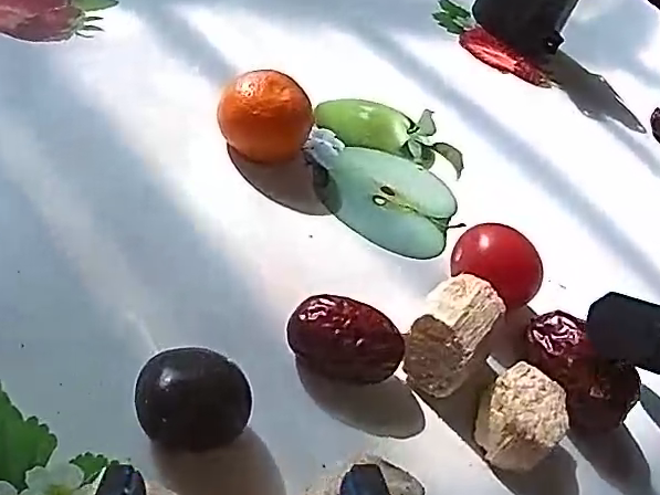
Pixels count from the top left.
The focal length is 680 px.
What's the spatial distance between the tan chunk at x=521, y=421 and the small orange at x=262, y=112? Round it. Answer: 0.13 meters
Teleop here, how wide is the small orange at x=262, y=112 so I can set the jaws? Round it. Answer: 0.03 meters
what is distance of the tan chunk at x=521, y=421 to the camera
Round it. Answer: 0.18 meters
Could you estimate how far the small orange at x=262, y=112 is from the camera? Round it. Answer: 0.22 meters
